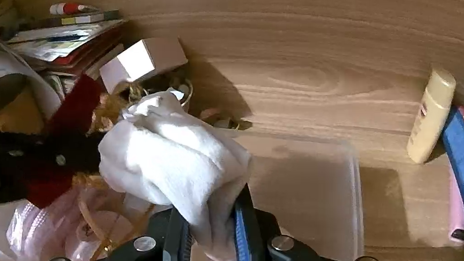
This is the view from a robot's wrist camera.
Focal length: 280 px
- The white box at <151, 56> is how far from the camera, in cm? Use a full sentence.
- The distance from the camera to the white box at <151, 56> is 26.3 cm.
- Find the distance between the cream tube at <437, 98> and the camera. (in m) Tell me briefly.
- The cream tube at <437, 98> sits 0.198 m from the camera.
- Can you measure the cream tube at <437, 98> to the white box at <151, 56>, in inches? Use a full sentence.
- As the crow flies, the cream tube at <437, 98> to the white box at <151, 56> is 11.0 in.
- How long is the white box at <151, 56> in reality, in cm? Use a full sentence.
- The estimated length of the white box at <151, 56> is 9.4 cm.
